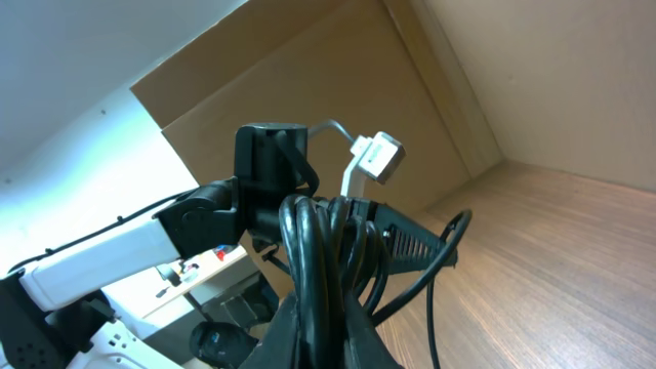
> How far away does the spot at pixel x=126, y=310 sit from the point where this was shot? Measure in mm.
Approximately 2414 mm
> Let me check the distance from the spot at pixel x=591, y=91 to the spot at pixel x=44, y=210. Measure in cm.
Approximately 310.3 cm
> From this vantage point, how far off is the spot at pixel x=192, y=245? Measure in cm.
Approximately 33.2 cm
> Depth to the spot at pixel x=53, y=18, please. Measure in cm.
Approximately 206.8 cm
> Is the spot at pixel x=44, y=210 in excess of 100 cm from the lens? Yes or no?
Yes
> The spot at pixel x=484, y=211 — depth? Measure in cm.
Approximately 80.2 cm
